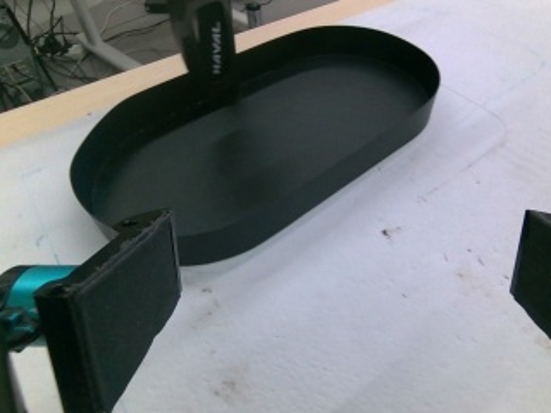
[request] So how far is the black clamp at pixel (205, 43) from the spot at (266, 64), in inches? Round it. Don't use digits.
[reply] three inches
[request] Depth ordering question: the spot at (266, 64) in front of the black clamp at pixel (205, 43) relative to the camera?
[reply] no
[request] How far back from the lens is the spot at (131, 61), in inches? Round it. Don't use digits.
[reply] sixty inches
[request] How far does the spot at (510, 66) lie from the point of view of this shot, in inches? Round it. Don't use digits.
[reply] fourteen inches
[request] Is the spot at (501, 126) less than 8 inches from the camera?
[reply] no
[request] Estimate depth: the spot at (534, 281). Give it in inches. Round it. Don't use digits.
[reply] three inches
